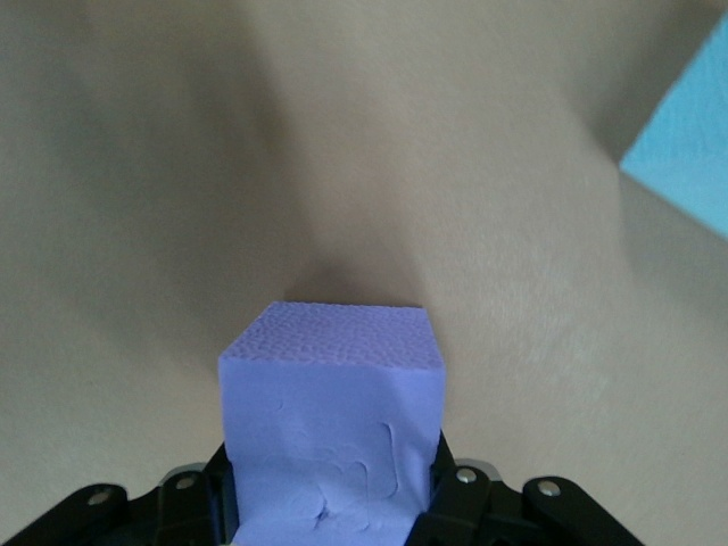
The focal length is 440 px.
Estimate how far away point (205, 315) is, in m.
0.18
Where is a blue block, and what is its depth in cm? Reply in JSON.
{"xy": [678, 154], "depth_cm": 12.9}
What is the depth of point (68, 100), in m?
0.17
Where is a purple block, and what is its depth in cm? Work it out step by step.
Location: (332, 387)
Opposite edges: (223, 424), (440, 424)
Apparent size = 440 - 223 = 217 px
Actual size ≈ 5.7 cm
Depth = focal length · actual size / apparent size = 440 · 5.7 / 217 = 11.6 cm
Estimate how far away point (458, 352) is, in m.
0.17
